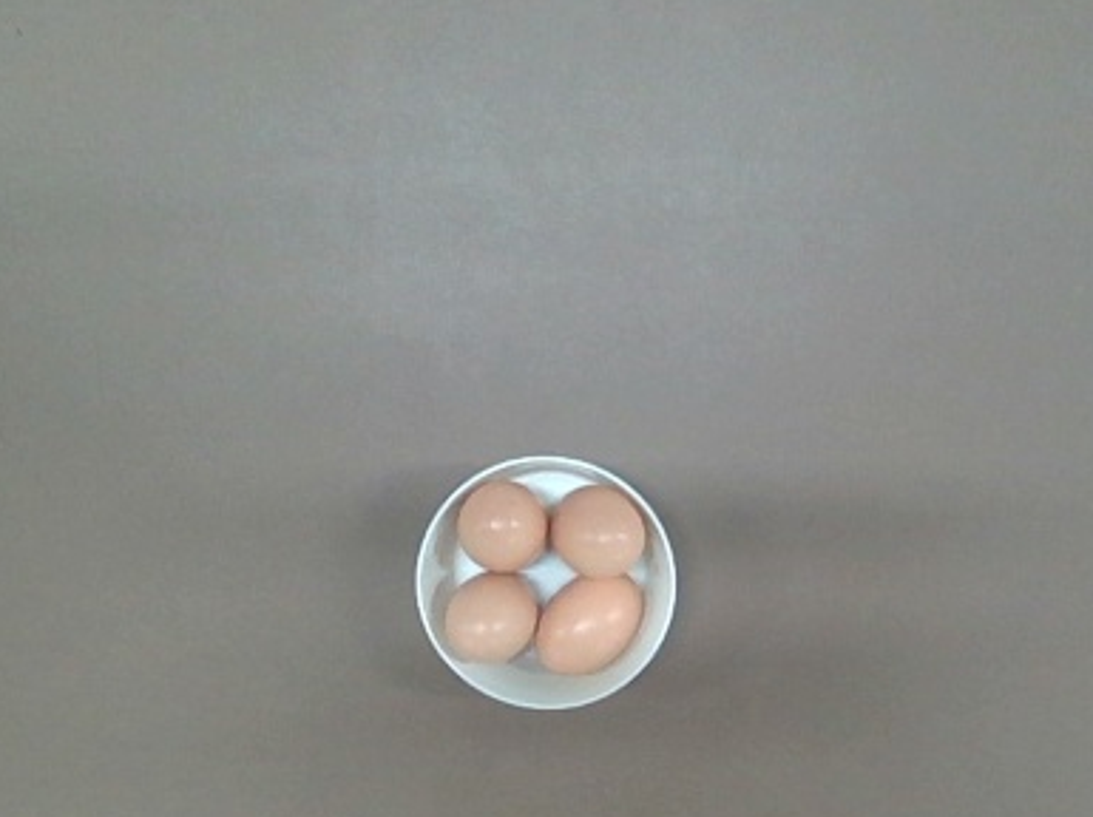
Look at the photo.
Looking at the picture, what's the actual width of the top egg located at (594,534)? (Unit: centimeters)
Answer:
4 cm
To pick up the orange-brown egg located at (489,628), how wide is it across? (Unit: centimeters)
Answer:
4 cm
Measure the width of the bowl located at (526,685) from the image. (Unit: centimeters)
Answer:
12 cm
